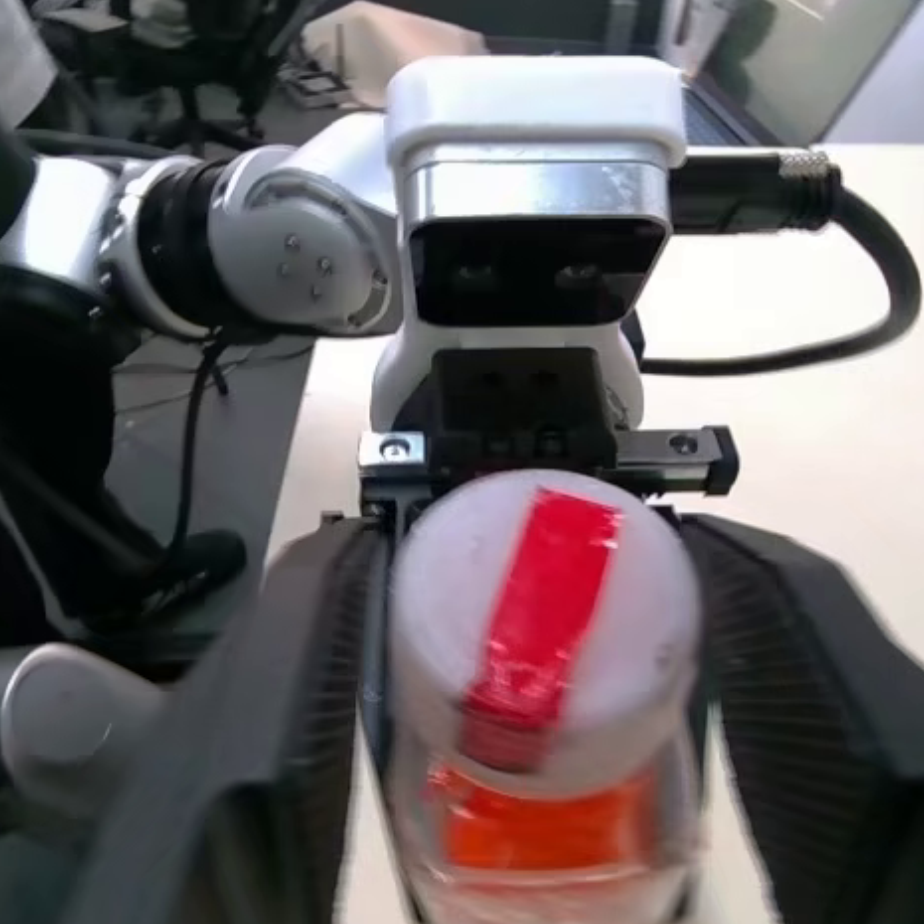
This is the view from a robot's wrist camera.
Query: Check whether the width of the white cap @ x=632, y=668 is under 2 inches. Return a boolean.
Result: true
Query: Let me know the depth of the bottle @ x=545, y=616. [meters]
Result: 0.083 meters
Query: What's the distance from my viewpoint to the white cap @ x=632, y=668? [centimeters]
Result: 8.0 centimeters
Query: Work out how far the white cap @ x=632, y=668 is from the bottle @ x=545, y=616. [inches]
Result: 0.4 inches
